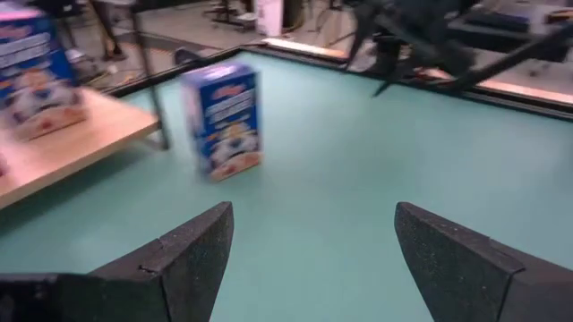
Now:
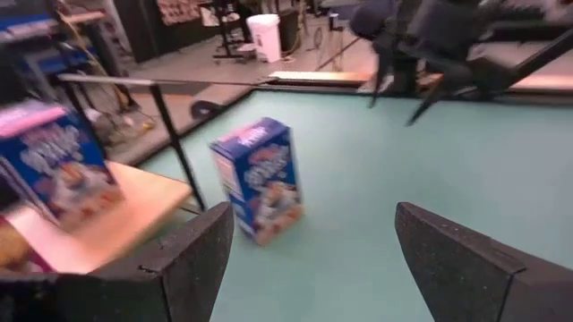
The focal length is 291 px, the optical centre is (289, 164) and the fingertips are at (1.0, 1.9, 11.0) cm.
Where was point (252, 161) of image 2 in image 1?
[216, 96]
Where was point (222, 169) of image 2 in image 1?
[188, 103]
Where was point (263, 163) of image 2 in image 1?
[227, 100]
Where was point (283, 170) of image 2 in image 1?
[246, 111]
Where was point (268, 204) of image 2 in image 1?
[227, 143]
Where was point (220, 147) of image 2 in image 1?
[188, 79]
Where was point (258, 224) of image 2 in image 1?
[214, 161]
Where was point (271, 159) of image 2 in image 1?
[236, 98]
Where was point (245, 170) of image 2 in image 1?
[209, 105]
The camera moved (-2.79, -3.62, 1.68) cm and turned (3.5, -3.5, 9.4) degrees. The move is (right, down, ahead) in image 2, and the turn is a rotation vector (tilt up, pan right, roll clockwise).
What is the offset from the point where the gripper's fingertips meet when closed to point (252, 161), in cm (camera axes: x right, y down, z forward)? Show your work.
Match in image 1: (216, 96)
Lens distortion: small
Without the rotation = (216, 96) rotated by (-3.5, 3.5, -9.4) degrees = (227, 126)
Disparity in y = 126 − 161 = -35 px
Pixels from centre = 126 − 164 = -38 px
Depth = (focal length × move down − pixels from centre × move ahead) / disparity = (291 × (-3.62) − (-38) × 1.68) / (-35) = (-1053.42 − (-63.84)) / (-35) = -989.58 / (-35) = 28.3 cm
Right of the camera = (x − centre x) × depth / focal length = (252 − 289) × 28.3 / 291 = -3.6 cm
Down from the camera = (y − centre y) × depth / focal length = (161 − 164) × 28.3 / 291 = -0.3 cm
From the fingertips = (right, down, depth) − fingertips = (-3.6, -0.3, 28.3) − (1.0, 1.9, 11.0) = (-4.6, -2.2, 17.3) cm
Is that point where the fingertips would close? no
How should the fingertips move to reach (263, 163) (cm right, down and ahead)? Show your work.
Match in image 1: (227, 100)
Lens distortion: small
Without the rotation = (227, 100) rotated by (-3.5, 3.5, -9.4) degrees = (238, 128)
Disparity in y = 128 − 163 = -35 px
Pixels from centre = 128 − 164 = -36 px
Depth = (focal length × move down − pixels from centre × move ahead) / disparity = (291 × (-3.62) − (-36) × 1.68) / (-35) = (-1053.42 − (-60.48)) / (-35) = -992.94 / (-35) = 28.4 cm
Right of the camera = (x − centre x) × depth / focal length = (263 − 289) × 28.4 / 291 = -2.5 cm
Down from the camera = (y − centre y) × depth / focal length = (163 − 164) × 28.4 / 291 = -0.1 cm
From the fingertips = (right, down, depth) − fingertips = (-2.5, -0.1, 28.4) − (1.0, 1.9, 11.0) = (-3.5, -2.0, 17.4) cm
Is that point where the fingertips would close? no
